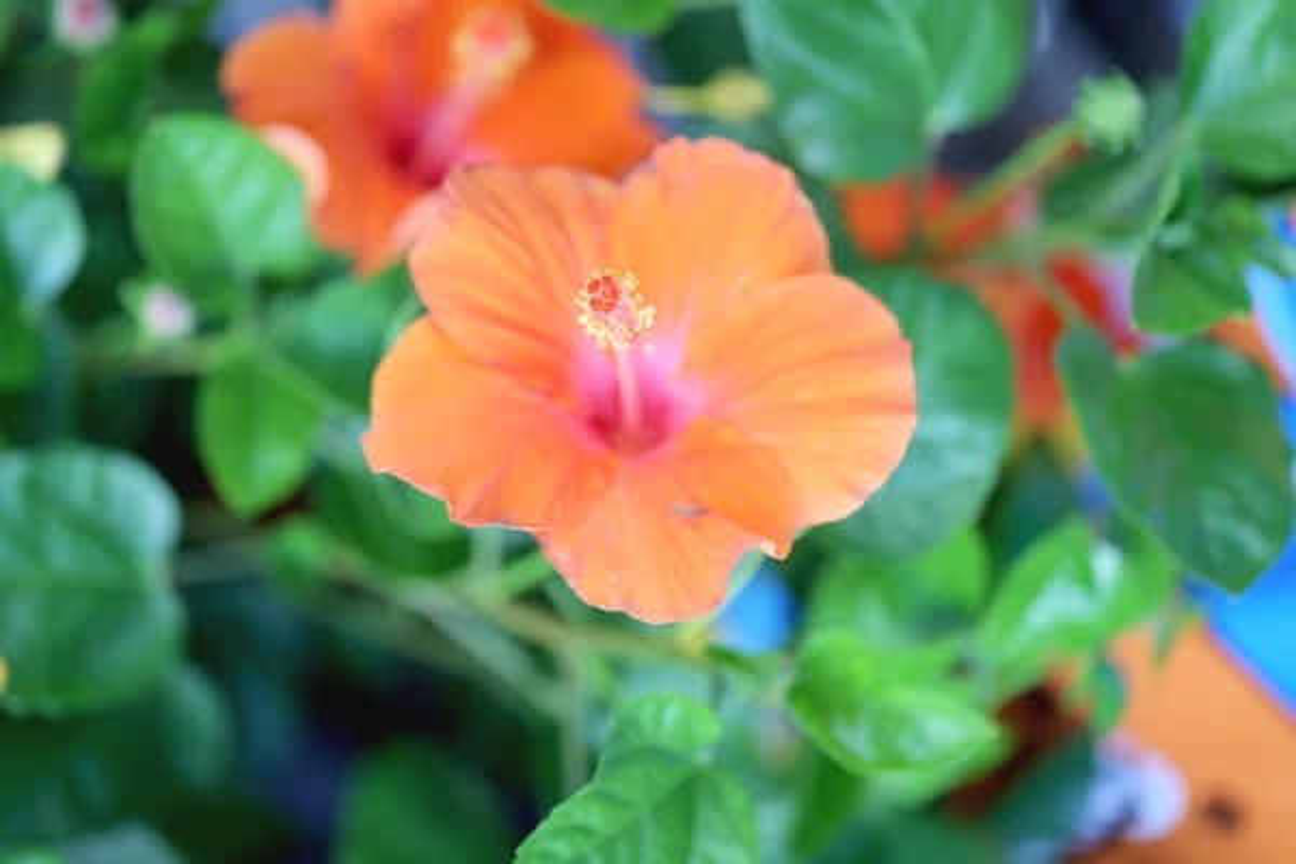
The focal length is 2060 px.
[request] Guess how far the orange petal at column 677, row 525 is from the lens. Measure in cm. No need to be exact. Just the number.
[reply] 38
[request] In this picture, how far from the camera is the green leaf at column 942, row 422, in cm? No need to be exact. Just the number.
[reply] 46
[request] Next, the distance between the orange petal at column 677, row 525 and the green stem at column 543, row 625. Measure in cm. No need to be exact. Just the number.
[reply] 11
